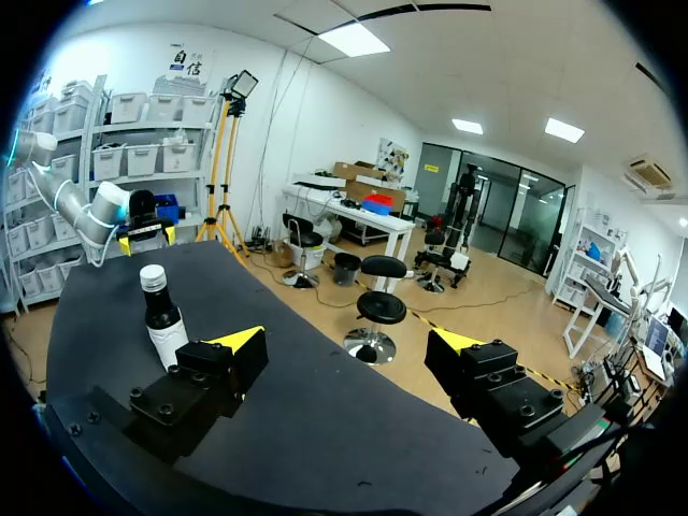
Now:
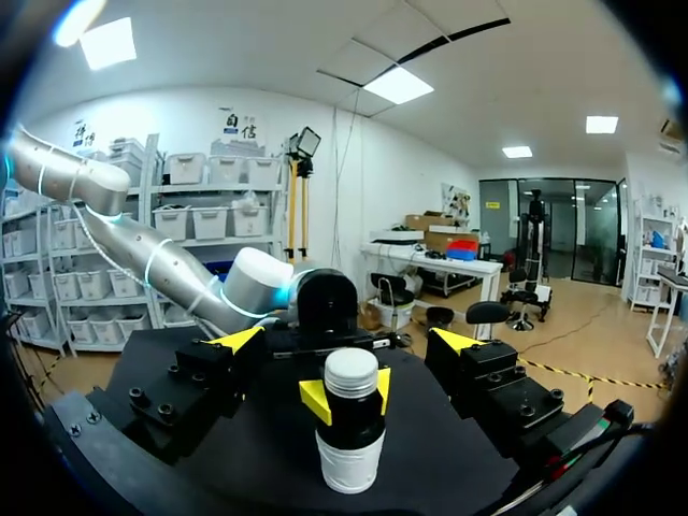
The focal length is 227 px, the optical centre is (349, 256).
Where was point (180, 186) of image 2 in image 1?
[119, 125]
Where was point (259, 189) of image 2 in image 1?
[191, 127]
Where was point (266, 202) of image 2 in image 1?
[196, 139]
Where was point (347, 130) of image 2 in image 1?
[291, 74]
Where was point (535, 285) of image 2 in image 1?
[453, 252]
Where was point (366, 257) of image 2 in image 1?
[286, 198]
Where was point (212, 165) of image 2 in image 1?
[151, 103]
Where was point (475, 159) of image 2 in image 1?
[423, 122]
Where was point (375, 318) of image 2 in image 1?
[288, 257]
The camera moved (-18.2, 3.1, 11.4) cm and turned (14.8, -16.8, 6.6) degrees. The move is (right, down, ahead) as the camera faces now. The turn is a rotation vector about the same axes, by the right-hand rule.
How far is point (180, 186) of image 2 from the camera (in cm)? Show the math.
Same point in image 1: (119, 125)
Lens distortion: too large to triangulate
Depth ≈ 126.8 cm
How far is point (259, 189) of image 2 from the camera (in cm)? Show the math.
Same point in image 1: (191, 127)
Lens distortion: too large to triangulate
Depth ≈ 166.8 cm
